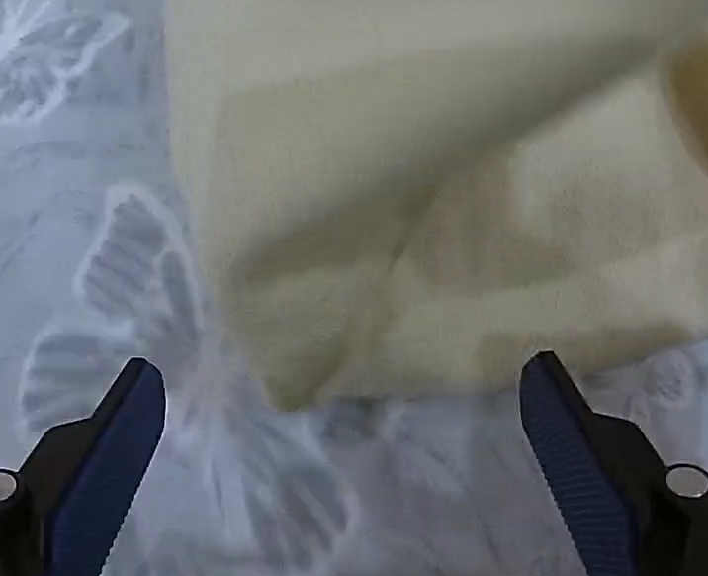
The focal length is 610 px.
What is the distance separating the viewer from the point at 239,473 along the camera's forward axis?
21.3 cm

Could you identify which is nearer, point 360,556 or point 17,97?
point 360,556

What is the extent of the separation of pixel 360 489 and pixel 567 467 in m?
0.133

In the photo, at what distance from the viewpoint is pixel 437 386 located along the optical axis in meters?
0.228

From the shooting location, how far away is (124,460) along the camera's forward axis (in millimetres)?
96

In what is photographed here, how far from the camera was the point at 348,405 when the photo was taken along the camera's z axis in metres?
0.227

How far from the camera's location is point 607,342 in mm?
232

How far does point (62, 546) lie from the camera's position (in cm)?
7.0

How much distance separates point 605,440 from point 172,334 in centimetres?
17.4

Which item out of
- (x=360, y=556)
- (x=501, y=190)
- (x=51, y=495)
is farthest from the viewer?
(x=501, y=190)

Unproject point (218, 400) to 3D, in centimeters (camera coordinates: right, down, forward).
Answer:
(-5.0, 4.2, 22.0)

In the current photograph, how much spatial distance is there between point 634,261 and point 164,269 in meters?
0.196

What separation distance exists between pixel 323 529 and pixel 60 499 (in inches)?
5.97

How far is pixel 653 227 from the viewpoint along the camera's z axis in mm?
250

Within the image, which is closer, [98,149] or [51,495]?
[51,495]

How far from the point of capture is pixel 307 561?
20.7cm

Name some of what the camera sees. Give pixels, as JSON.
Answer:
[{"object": "garment", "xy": [489, 33]}]

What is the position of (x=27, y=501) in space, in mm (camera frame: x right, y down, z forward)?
(-45, 31, 73)
